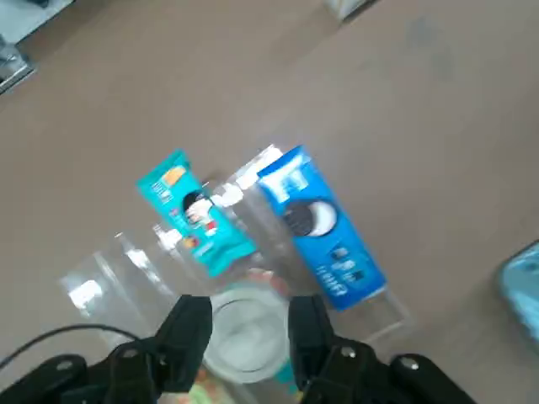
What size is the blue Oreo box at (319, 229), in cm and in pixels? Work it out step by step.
True size ~ 17.3 cm
Endpoints: (277, 160), (363, 299)
Apparent size = sqrt((363 - 277)**2 + (299 - 160)**2) = 163 px
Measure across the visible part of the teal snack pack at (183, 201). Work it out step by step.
True size ~ 11.7 cm
Endpoints: (157, 167), (231, 262)
Apparent size = sqrt((231 - 157)**2 + (262 - 167)**2) = 120 px
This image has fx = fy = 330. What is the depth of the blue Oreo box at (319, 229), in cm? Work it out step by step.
Depth = focal length * true size / apparent size = 330 * 17.3 / 163 = 35.0 cm
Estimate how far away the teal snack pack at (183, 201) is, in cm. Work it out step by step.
Depth = focal length * true size / apparent size = 330 * 11.7 / 120 = 32.2 cm
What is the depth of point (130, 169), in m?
0.440
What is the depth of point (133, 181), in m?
0.440
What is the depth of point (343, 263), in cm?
34.5
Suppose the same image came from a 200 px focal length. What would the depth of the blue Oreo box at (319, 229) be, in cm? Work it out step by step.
Depth = focal length * true size / apparent size = 200 * 17.3 / 163 = 21.2 cm
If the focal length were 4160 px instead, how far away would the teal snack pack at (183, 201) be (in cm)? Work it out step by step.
Depth = focal length * true size / apparent size = 4160 * 11.7 / 120 = 405.6 cm
